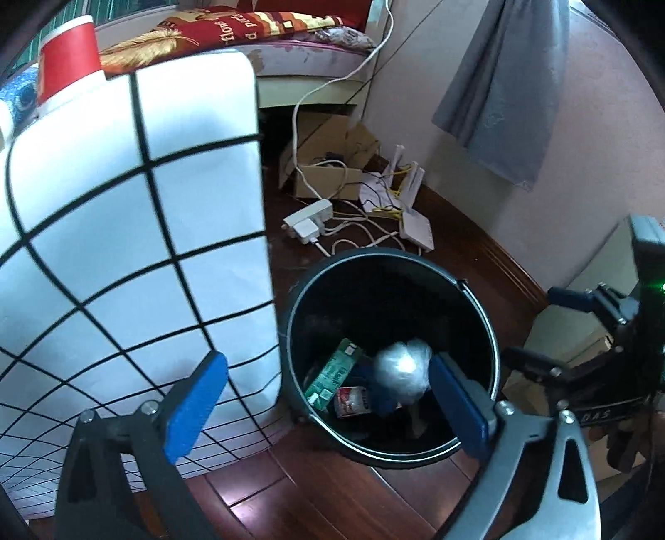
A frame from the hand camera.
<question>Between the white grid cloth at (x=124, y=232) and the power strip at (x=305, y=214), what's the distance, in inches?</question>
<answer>22.6 inches</answer>
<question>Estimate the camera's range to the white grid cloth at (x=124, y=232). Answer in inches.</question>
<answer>2.4 inches</answer>
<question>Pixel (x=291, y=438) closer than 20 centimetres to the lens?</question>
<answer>Nope</answer>
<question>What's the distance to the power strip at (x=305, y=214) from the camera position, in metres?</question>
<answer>0.613 metres</answer>
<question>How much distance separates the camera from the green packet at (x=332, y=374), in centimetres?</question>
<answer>38.6 centimetres</answer>
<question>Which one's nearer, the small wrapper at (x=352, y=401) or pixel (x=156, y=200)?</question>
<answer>Pixel (x=156, y=200)</answer>
